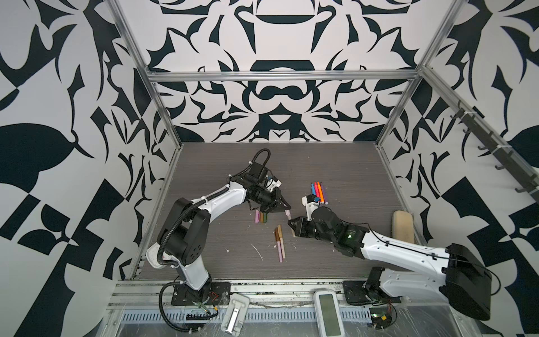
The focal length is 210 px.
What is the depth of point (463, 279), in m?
0.410
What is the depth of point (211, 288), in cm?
75.5
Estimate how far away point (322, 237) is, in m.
0.656
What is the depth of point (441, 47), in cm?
84.0
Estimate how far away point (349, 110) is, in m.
1.126
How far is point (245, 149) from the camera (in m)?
1.243
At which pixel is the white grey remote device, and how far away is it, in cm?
(234, 317), 68.7 cm
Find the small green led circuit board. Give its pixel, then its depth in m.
(381, 316), 0.715 m
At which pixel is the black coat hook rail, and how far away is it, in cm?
(506, 158), 55.7 cm
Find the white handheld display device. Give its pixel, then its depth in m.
(329, 317), 0.670 m
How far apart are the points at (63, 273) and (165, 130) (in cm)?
75.0
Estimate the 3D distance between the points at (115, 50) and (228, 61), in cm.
41.0
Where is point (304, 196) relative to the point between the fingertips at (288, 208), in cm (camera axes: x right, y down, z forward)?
5.3, -5.9, -7.6
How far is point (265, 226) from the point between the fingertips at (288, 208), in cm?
15.2
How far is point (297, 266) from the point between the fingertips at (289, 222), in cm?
17.3
